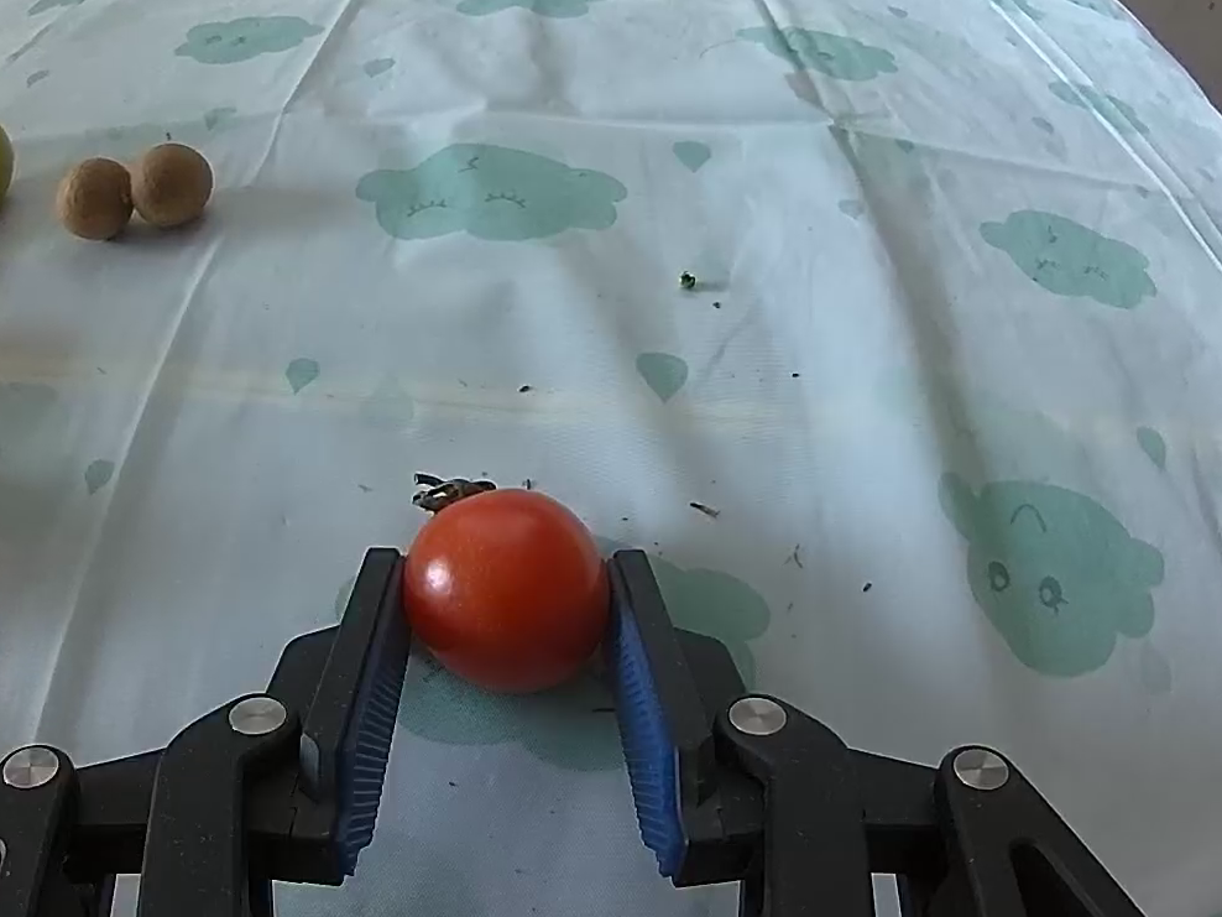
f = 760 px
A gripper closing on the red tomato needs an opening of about 1.1 inches.
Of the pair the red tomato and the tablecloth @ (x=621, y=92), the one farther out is the tablecloth.
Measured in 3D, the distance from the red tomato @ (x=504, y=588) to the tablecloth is 7.2 inches.
